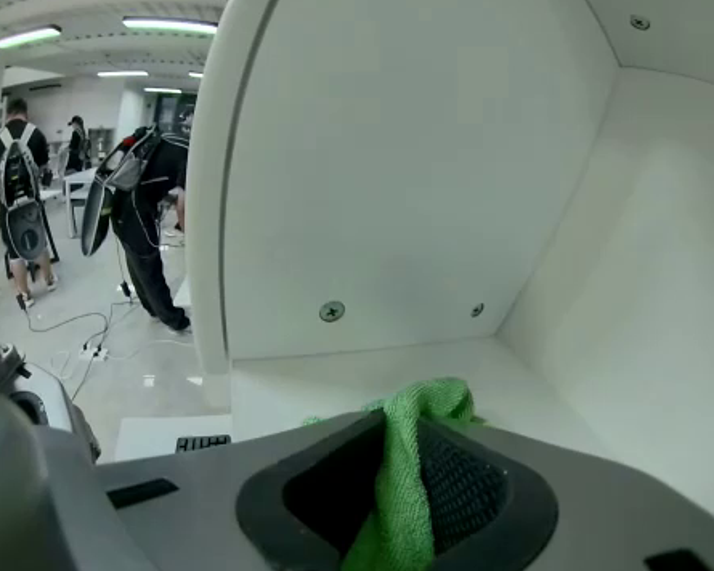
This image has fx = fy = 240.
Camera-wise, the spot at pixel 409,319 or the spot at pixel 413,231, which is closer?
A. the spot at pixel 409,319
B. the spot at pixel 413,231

B. the spot at pixel 413,231

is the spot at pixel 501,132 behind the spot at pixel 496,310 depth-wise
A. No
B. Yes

A. No

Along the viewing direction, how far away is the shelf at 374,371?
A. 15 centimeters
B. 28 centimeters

A. 15 centimeters

